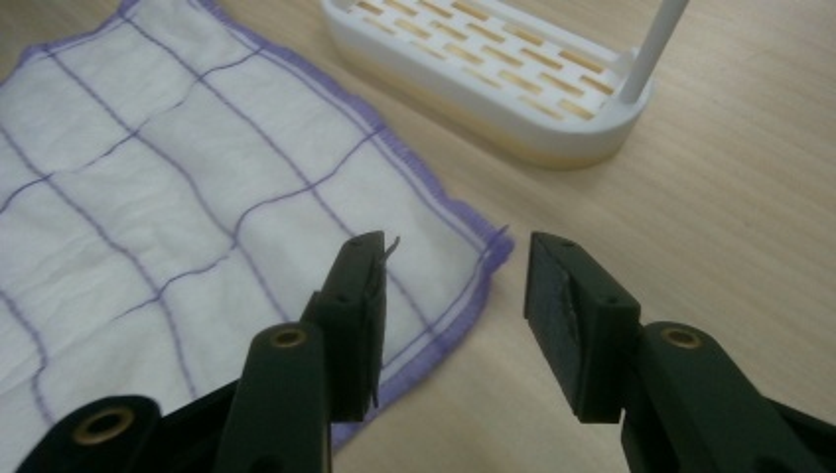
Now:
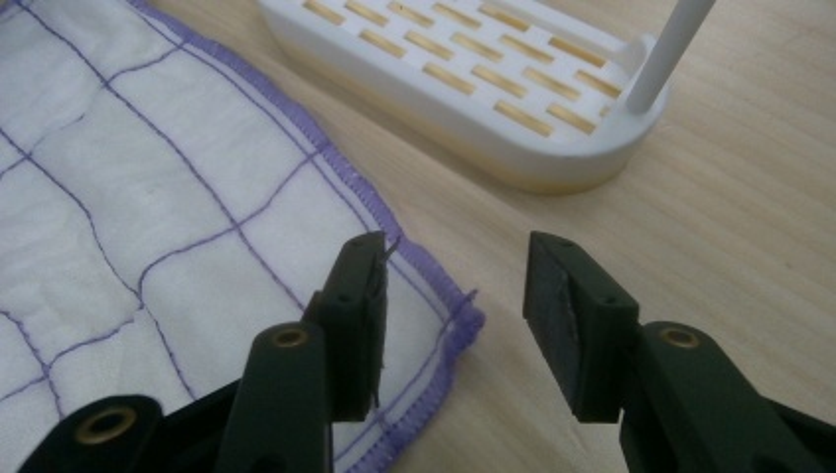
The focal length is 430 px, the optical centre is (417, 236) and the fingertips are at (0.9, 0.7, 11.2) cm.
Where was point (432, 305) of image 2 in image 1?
[470, 242]
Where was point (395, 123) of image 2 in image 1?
[436, 113]
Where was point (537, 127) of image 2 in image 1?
[551, 116]
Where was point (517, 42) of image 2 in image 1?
[534, 54]
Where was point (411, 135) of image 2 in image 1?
[449, 122]
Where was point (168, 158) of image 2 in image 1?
[252, 136]
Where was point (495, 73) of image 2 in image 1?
[517, 77]
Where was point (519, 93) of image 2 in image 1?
[536, 91]
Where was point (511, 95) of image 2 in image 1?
[530, 93]
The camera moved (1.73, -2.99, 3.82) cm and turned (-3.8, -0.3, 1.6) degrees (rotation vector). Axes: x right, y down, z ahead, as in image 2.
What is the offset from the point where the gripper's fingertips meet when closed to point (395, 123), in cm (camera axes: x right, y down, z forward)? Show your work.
Same point in image 1: (436, 113)
Lens distortion: small
Without the rotation = (436, 113) rotated by (3.8, 0.3, -1.6) degrees = (435, 81)
Parallax in y = 81 - 123 = -42 px
Pixels from centre = 81 - 236 = -155 px
Depth = (focal length * move down - pixels from centre * move ahead) / parallax = (430 * (-2.99) - (-155) * 3.82) / (-42) = (-1285.7 - (-592.1)) / (-42) = -693.6 / (-42) = 16.5 cm
Right of the camera = (x - centre x) * depth / focal length = (395 - 417) * 16.5 / 430 = -0.8 cm
Down from the camera = (y - centre y) * depth / focal length = (123 - 236) * 16.5 / 430 = -4.3 cm
From the fingertips = (right, down, depth) - fingertips = (-0.8, -4.3, 16.5) - (0.9, 0.7, 11.2) = (-1.7, -5.0, 5.3) cm
Between the fingers? no
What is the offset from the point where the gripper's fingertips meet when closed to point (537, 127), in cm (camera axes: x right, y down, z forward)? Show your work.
Same point in image 1: (551, 116)
Lens distortion: small
Without the rotation = (551, 116) rotated by (3.8, 0.3, -1.6) degrees = (552, 81)
Parallax in y = 81 - 127 = -46 px
Pixels from centre = 81 - 236 = -155 px
Depth = (focal length * move down - pixels from centre * move ahead) / parallax = (430 * (-2.99) - (-155) * 3.82) / (-46) = (-1285.7 - (-592.1)) / (-46) = -693.6 / (-46) = 15.1 cm
Right of the camera = (x - centre x) * depth / focal length = (537 - 417) * 15.1 / 430 = 4.2 cm
Down from the camera = (y - centre y) * depth / focal length = (127 - 236) * 15.1 / 430 = -3.8 cm
From the fingertips = (right, down, depth) - fingertips = (4.2, -3.8, 15.1) - (0.9, 0.7, 11.2) = (3.3, -4.5, 3.9) cm
Between the fingers? no
